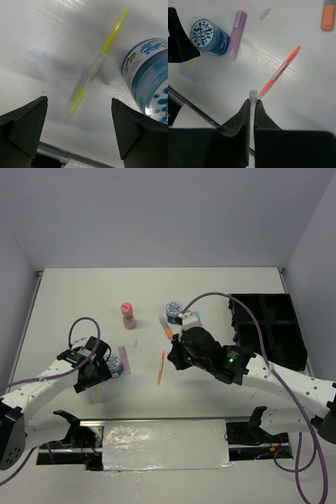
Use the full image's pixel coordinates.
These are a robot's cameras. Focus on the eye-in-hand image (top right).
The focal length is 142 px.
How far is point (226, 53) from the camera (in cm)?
35.3
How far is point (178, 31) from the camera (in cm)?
26.2
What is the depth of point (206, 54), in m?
0.371
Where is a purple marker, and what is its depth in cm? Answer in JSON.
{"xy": [237, 32], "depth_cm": 33.3}
